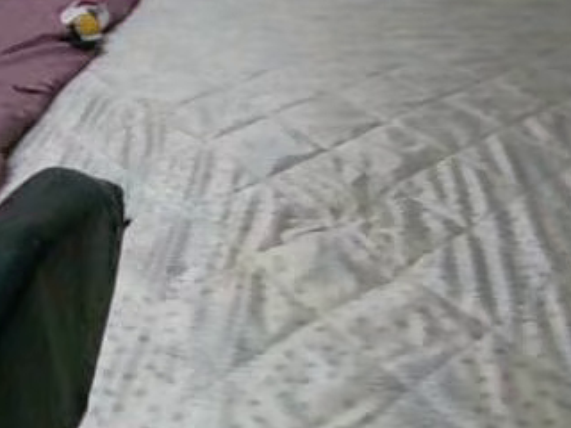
<question>How far does the spot at pixel (530, 102) lie from the point of view of this shot? A rough figure will do. Reply in plain English.</question>
<answer>It's 0.86 m away.</answer>
<question>In terms of distance to the camera, which is greater: the spot at pixel (323, 179) or the spot at pixel (157, 352)? Reply in plain English.</question>
<answer>Looks like the spot at pixel (323, 179).</answer>
<question>Estimate how far from the lens the spot at pixel (373, 40) is. A rough figure will do. Reply in plain English.</question>
<answer>About 0.99 m from the camera.</answer>
<question>In this picture, how far from the camera is the spot at pixel (88, 286)? A rough figure will do. Reply in plain English.</question>
<answer>I'd estimate 0.09 m.</answer>
